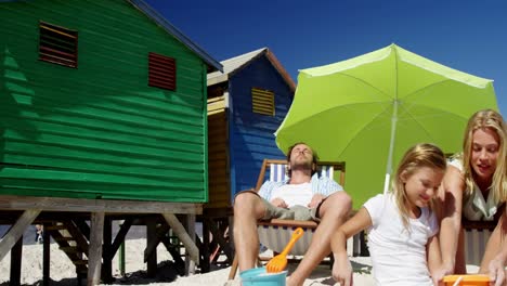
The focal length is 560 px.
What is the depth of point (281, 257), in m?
2.725
